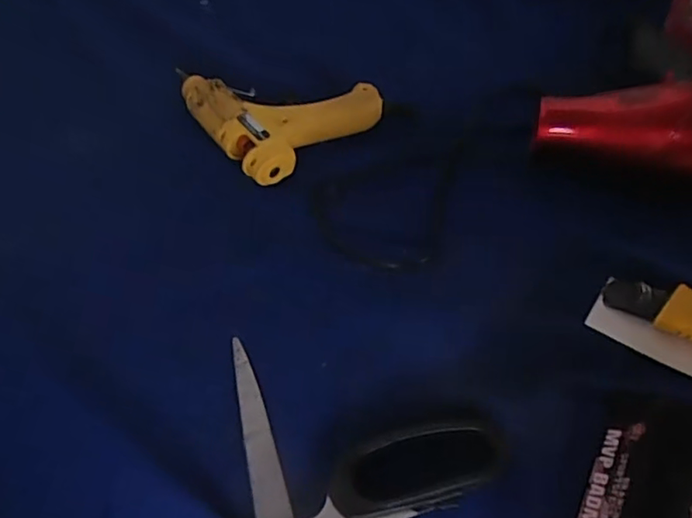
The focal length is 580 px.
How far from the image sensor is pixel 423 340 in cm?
32.7

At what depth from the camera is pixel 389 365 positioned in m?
0.316

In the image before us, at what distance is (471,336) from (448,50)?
9.57 inches

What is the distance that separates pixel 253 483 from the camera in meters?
0.274

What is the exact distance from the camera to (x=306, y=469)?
27.6cm

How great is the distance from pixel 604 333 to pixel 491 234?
0.089 m

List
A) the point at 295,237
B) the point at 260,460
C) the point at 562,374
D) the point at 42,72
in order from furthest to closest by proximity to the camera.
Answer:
the point at 42,72 → the point at 295,237 → the point at 562,374 → the point at 260,460

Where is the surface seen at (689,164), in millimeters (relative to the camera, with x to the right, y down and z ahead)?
(209, -57, 355)

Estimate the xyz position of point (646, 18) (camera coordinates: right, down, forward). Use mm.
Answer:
(239, -191, 463)

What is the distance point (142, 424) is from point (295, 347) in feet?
0.283

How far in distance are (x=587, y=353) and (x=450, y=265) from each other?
0.301 feet

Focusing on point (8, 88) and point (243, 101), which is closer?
point (243, 101)

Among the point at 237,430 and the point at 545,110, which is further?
the point at 545,110

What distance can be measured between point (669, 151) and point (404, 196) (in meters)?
0.164

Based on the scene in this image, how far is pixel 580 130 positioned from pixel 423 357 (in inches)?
7.09

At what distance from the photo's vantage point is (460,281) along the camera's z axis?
1.150 ft

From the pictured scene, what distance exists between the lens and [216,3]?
1.560 feet

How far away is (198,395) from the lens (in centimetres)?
30.1

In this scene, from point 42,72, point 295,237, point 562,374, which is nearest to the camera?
point 562,374

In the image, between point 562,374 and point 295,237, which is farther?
point 295,237

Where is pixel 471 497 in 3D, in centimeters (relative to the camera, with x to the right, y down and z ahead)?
(5.8, 11.0, 26.8)

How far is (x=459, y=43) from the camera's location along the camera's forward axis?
460 millimetres

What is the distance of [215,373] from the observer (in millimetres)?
309
